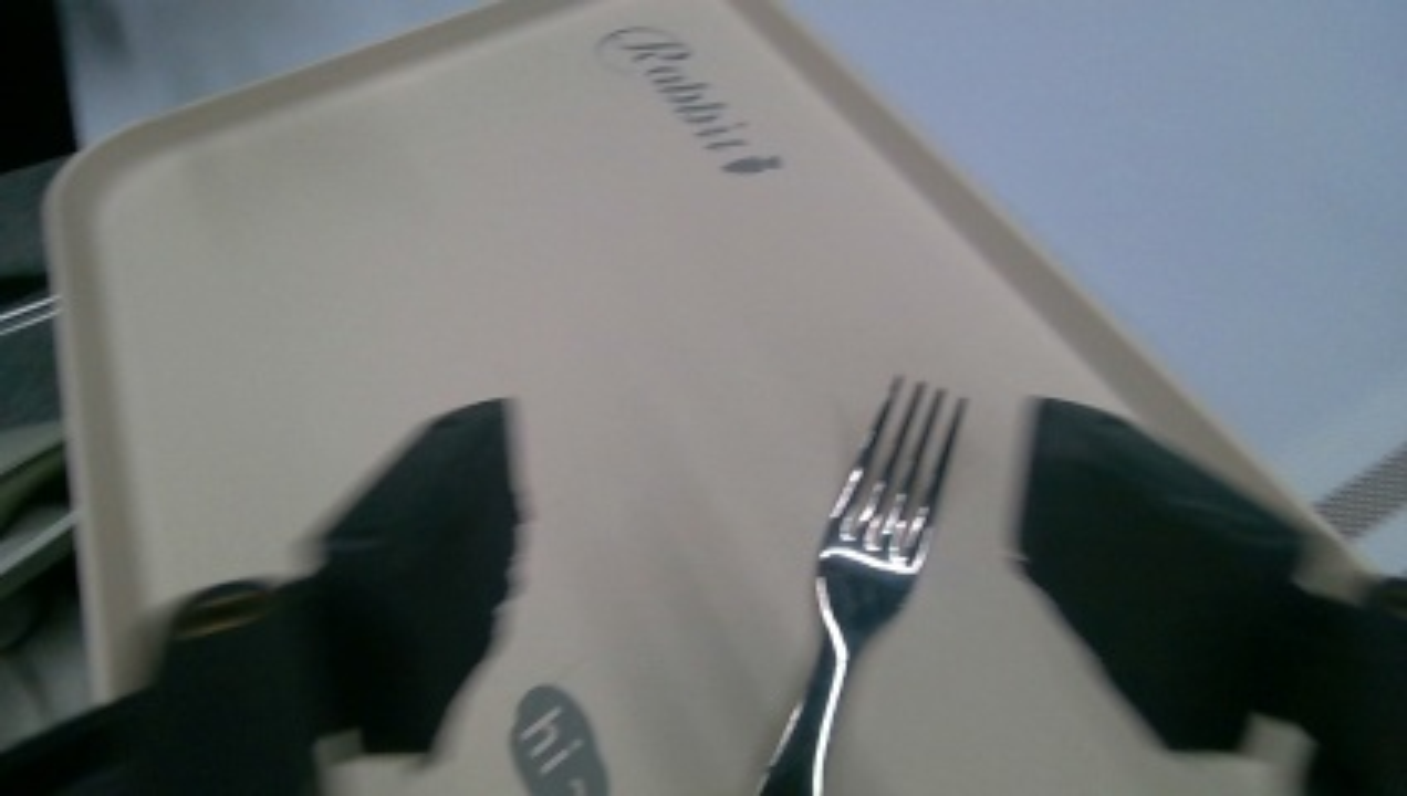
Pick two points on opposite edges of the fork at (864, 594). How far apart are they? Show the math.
Physical size ≈ 2.1 cm
Endpoints: (817, 581), (900, 605)
Apparent size = √((900 − 817)² + (605 − 581)²) = 86 px
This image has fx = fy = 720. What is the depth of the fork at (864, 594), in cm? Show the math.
Distance = focal length × physical size ÷ apparent size = 720 × 2.1 ÷ 86 = 17.6 cm
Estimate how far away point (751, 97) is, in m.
0.271
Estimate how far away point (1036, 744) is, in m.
0.160
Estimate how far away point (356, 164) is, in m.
0.261
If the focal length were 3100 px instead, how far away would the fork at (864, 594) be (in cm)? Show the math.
Distance = focal length × physical size ÷ apparent size = 3100 × 2.1 ÷ 86 = 75.7 cm
